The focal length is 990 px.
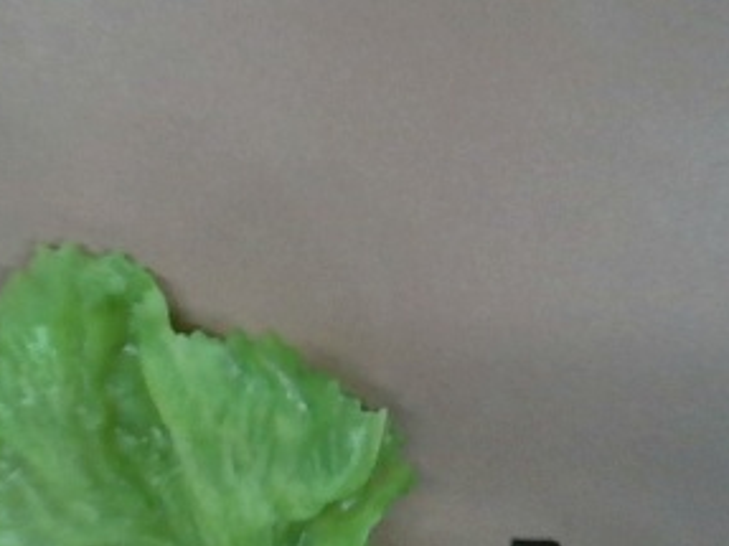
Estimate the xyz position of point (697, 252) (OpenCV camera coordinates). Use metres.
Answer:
(0.077, -0.005, 0.233)

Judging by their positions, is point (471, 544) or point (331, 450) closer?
point (331, 450)

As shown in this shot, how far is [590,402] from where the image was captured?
0.775 feet

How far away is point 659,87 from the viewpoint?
0.23m

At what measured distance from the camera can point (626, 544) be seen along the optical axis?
24.1 cm

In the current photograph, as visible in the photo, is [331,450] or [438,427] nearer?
[331,450]

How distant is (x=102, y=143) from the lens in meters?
0.22

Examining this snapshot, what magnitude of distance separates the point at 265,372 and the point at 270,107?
0.199ft

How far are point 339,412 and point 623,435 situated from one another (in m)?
0.07

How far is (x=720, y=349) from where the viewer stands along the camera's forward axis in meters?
0.24

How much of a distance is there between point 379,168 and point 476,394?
0.188 feet

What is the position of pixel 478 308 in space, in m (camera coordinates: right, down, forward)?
(0.026, 0.008, 0.232)

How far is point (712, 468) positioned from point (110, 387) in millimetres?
141

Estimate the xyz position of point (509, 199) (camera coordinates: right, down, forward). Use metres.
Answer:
(0.033, -0.017, 0.229)

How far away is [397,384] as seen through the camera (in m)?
0.23

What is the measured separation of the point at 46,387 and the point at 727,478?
0.520ft

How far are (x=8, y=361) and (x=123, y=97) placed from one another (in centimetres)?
6.4

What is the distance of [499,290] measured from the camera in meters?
0.23

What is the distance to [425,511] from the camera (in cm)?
23.8

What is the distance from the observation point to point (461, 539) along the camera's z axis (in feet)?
0.78
